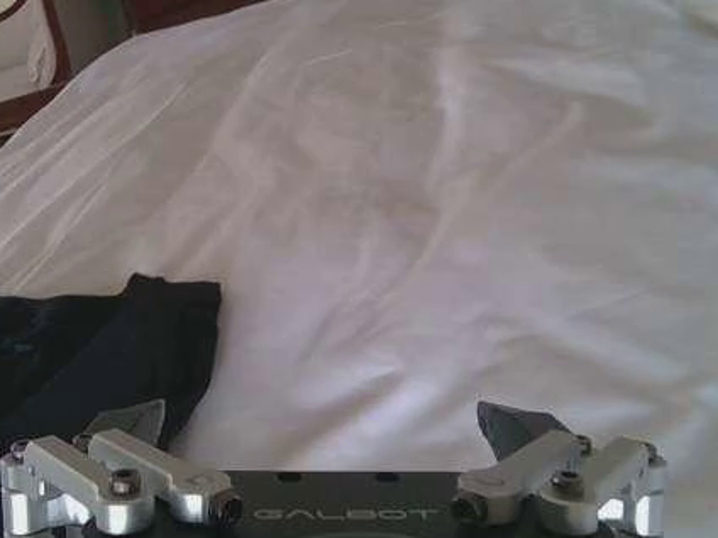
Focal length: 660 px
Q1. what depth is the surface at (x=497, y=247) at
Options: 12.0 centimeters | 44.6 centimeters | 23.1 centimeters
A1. 44.6 centimeters

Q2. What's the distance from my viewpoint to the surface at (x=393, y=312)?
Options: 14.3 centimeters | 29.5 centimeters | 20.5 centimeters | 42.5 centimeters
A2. 42.5 centimeters

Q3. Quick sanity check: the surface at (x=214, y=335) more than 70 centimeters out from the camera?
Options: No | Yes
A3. No

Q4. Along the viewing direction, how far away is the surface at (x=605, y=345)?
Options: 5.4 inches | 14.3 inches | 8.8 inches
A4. 14.3 inches

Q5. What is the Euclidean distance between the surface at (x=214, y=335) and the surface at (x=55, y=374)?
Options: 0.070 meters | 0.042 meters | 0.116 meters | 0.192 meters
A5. 0.116 meters

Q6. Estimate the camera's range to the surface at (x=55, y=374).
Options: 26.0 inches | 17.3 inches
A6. 17.3 inches

